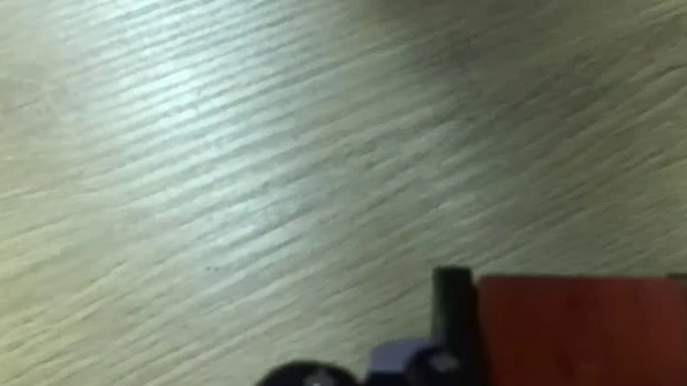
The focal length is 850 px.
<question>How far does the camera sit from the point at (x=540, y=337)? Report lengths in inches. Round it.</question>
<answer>roughly 6 in</answer>
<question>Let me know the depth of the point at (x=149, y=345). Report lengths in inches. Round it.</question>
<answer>roughly 10 in</answer>
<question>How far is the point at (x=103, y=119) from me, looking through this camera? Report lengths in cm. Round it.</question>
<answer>roughly 27 cm</answer>
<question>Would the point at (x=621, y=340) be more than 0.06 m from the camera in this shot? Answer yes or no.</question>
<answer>yes</answer>
